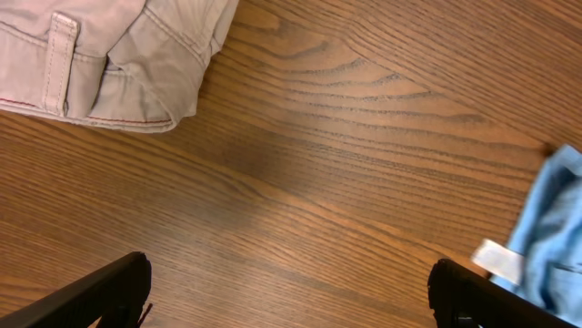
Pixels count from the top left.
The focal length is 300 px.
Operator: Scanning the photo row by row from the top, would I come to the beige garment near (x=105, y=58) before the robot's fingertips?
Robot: yes
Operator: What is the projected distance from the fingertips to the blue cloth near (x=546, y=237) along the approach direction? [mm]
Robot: 145
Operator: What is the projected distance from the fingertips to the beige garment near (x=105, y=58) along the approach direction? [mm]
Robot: 106
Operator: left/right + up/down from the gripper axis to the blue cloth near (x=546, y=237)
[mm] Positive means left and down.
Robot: -238, 108
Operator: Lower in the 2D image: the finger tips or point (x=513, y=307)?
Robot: point (x=513, y=307)
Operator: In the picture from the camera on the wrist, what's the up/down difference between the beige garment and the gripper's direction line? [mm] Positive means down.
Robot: -53
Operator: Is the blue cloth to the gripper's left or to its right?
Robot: right
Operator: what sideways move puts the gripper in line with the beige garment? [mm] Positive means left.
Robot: 106
